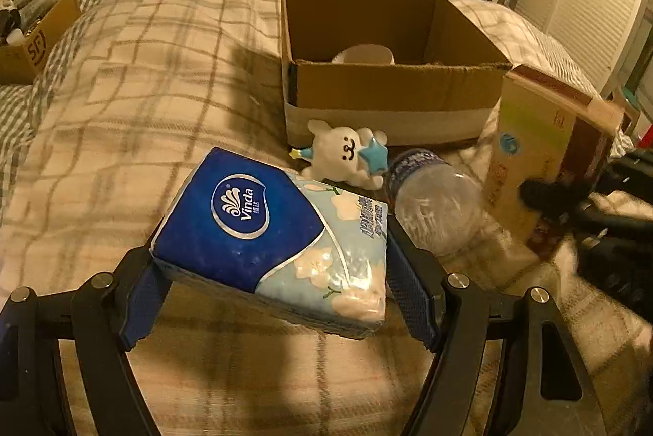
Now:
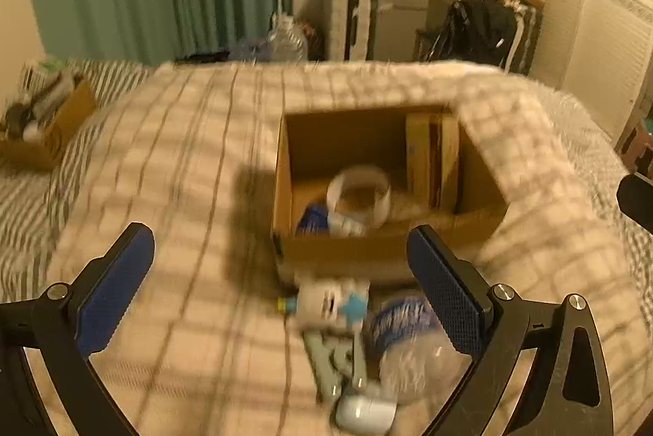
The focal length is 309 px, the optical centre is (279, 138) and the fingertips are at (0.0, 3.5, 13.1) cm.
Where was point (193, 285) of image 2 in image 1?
[197, 132]
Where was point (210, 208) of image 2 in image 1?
[211, 72]
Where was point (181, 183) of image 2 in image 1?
[179, 53]
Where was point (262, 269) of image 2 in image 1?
[267, 129]
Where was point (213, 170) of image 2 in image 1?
[211, 44]
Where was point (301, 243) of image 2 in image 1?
[319, 77]
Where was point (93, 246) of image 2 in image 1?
[81, 114]
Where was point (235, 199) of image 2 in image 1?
[235, 68]
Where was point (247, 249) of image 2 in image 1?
[251, 108]
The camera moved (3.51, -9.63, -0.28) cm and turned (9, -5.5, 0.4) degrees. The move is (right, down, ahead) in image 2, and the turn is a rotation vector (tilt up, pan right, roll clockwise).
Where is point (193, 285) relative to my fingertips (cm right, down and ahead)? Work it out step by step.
Match in image 1: (197, 132)
Lens distortion: too large to triangulate
Depth by eye ≈ 24.3 cm
Right of the camera ≈ -7.6 cm
Down from the camera ≈ 13.0 cm
From the fingertips = (right, down, depth) - fingertips = (-7.6, 13.0, 24.3) - (0.0, 3.5, 13.1) = (-7.6, 9.5, 11.2) cm
Between the fingers? no
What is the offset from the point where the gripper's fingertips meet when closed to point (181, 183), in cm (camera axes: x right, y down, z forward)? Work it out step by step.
Match in image 1: (179, 53)
Lens distortion: too large to triangulate
Depth by eye ≈ 35.0 cm
Right of the camera ≈ -11.5 cm
Down from the camera ≈ 5.4 cm
From the fingertips = (right, down, depth) - fingertips = (-11.5, 5.4, 35.0) - (0.0, 3.5, 13.1) = (-11.5, 1.9, 21.9) cm
Between the fingers? no
